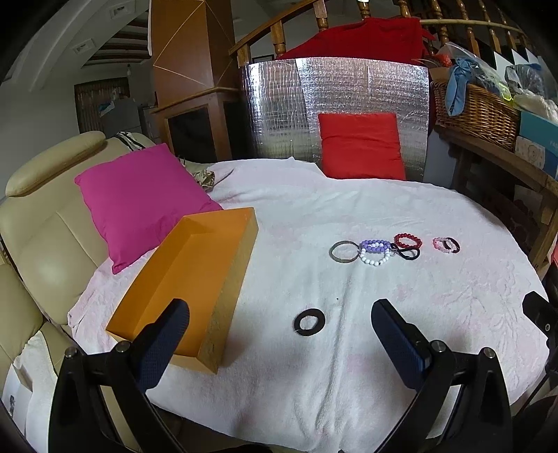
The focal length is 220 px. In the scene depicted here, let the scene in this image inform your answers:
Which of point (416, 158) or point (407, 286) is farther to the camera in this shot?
point (416, 158)

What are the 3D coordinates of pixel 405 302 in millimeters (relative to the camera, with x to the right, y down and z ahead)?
(212, 106, 300)

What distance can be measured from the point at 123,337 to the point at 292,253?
38.0 centimetres

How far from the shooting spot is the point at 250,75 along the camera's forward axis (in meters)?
0.91

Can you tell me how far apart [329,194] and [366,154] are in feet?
1.26

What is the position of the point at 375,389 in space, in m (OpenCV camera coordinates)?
(0.125, 0.193, 0.204)

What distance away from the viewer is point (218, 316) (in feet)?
0.92

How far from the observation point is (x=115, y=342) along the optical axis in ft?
1.00

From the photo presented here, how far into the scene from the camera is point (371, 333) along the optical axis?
0.27 m

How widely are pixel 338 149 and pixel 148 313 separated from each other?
37.78 inches

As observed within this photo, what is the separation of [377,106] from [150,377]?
123.6cm

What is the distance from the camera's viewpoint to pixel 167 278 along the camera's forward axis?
0.42 metres

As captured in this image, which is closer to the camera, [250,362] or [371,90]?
[250,362]

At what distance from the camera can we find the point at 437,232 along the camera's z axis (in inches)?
17.24

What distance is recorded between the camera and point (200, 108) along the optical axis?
87.6 centimetres

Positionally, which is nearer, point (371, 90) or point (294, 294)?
point (294, 294)

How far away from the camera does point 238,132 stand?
106.5 centimetres
